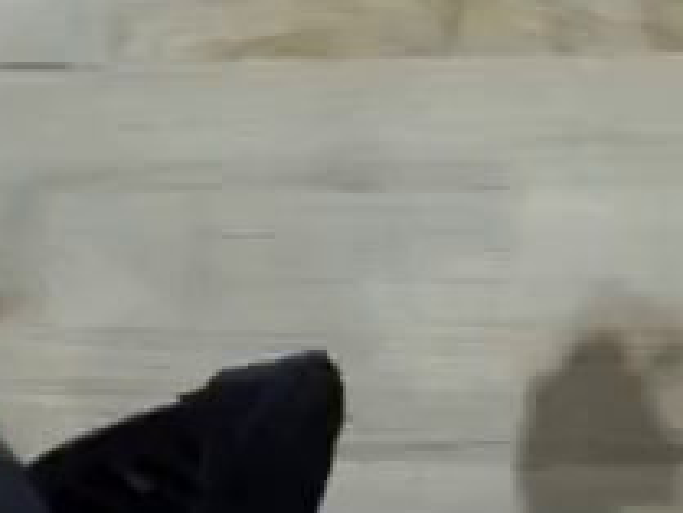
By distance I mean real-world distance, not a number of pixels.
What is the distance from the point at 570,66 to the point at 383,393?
0.411ft

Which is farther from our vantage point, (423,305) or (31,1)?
(31,1)

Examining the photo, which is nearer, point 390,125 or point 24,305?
point 390,125

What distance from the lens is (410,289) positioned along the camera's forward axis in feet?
1.321

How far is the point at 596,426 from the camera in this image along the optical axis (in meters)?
0.379

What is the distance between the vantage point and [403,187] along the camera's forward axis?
407 mm

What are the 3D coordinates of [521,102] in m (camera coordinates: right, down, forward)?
(0.060, -0.052, 0.398)

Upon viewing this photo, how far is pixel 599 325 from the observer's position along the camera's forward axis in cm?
38.2

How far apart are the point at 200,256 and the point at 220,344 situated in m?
0.031

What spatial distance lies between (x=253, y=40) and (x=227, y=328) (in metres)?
0.099

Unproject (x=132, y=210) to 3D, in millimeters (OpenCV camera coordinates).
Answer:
(-69, -15, 435)

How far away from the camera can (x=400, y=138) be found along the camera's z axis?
0.409 metres

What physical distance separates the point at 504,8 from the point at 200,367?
0.159 metres

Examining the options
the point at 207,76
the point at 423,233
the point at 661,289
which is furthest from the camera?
the point at 207,76

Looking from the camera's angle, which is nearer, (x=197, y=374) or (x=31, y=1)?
(x=197, y=374)

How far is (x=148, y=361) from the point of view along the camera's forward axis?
42.7 centimetres

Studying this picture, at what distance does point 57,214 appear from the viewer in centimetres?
44.3

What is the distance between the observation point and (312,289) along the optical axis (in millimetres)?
413

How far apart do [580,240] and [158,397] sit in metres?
0.152

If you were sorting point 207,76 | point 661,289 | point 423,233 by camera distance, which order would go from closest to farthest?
point 661,289, point 423,233, point 207,76

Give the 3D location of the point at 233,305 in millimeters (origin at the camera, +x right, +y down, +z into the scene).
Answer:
(-35, 17, 421)

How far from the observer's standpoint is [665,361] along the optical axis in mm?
375

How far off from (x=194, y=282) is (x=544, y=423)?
0.422ft
